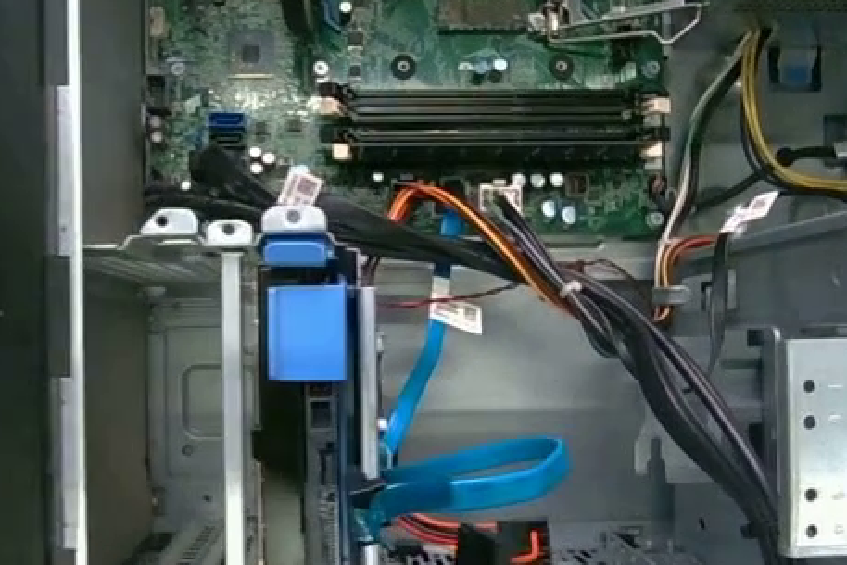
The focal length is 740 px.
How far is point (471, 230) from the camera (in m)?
0.305
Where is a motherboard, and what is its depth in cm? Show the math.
Location: (375, 32)
Endpoints: (149, 58), (664, 58)
Size in the image = 664 − 149 = 515 px
Real size ≈ 24.3 cm
Distance from the camera = focal length × real size ÷ size in the image = 740 × 24.3 ÷ 515 = 34.9 cm
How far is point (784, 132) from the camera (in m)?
0.360
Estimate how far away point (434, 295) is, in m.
0.297
